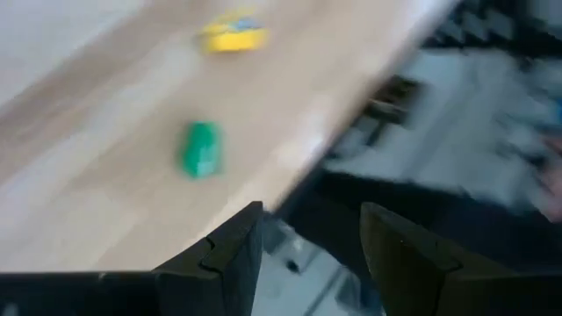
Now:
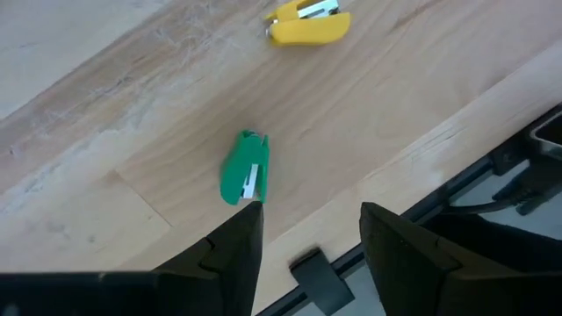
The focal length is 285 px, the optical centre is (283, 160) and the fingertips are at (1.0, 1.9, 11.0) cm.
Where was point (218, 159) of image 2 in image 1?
[177, 146]
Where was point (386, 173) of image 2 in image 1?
[292, 139]
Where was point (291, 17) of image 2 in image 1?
[222, 32]
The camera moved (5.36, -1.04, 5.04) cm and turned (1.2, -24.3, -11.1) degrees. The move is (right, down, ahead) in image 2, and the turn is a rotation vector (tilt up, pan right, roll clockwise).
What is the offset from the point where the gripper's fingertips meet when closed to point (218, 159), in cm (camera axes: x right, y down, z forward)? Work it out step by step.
Same point in image 1: (177, 146)
Lens distortion: small
Without the rotation = (177, 146) rotated by (-1.2, 24.3, 11.1) degrees = (306, 145)
Parallax in x = 306 - 218 = 88 px
Pixels from centre = 306 - 283 = 23 px
Depth = (focal length * move right - pixels from centre * move ahead) / parallax = (285 * 5.36 - 23 * 5.04) / 88 = (1527.6 - 115.92) / 88 = 1411.68 / 88 = 16.0 cm
Right of the camera = (x - centre x) * depth / focal length = (218 - 283) * 16.0 / 285 = -3.6 cm
Down from the camera = (y - centre y) * depth / focal length = (159 - 160) * 16.0 / 285 = -0.1 cm
From the fingertips = (right, down, depth) - fingertips = (-3.6, -0.1, 16.0) - (1.0, 1.9, 11.0) = (-4.6, -2.0, 5.0) cm
Between the fingers? no
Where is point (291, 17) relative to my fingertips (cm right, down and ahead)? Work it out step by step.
Same point in image 1: (222, 32)
Lens distortion: small
Without the rotation = (222, 32) rotated by (-1.2, 24.3, 11.1) degrees = (370, 39)
Parallax in x = 370 - 291 = 79 px
Pixels from centre = 370 - 283 = 87 px
Depth = (focal length * move right - pixels from centre * move ahead) / parallax = (285 * 5.36 - 87 * 5.04) / 79 = (1527.6 - 438.48) / 79 = 1089.12 / 79 = 13.8 cm
Right of the camera = (x - centre x) * depth / focal length = (291 - 283) * 13.8 / 285 = 0.4 cm
Down from the camera = (y - centre y) * depth / focal length = (17 - 160) * 13.8 / 285 = -6.9 cm
From the fingertips = (right, down, depth) - fingertips = (0.4, -6.9, 13.8) - (1.0, 1.9, 11.0) = (-0.6, -8.8, 2.8) cm
Between the fingers? no
